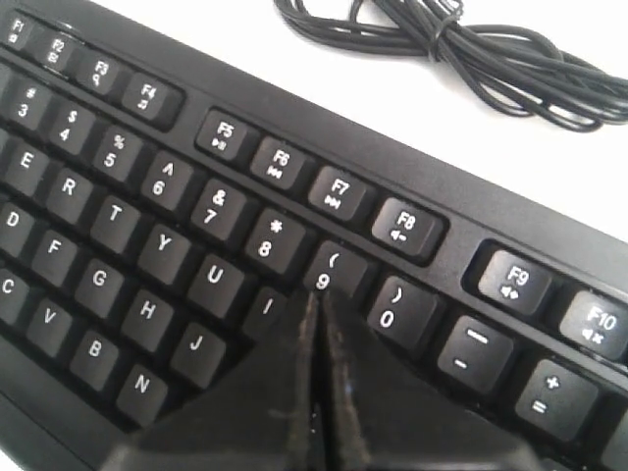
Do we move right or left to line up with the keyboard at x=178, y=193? left
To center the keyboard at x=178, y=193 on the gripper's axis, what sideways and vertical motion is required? left 0.041 m; up 0.030 m
